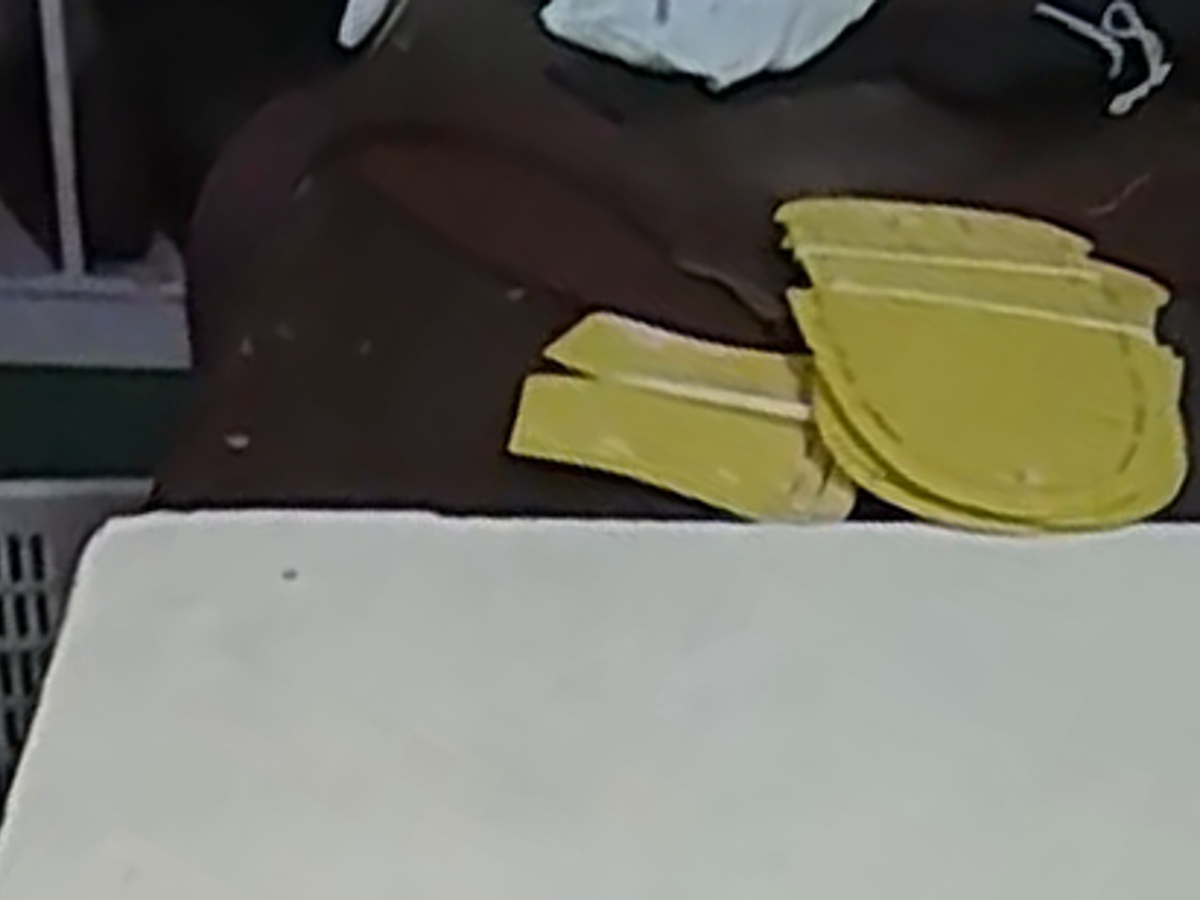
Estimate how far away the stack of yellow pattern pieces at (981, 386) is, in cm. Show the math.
Edge pixels: (810, 368), (1185, 368)
Actual size ≈ 10.0 cm
Size in pixels = 1185 - 810 = 375 px
Focal length ≈ 2060 px
Distance = focal length · actual size / size in pixels = 2060 · 10.0 / 375 = 54.9 cm
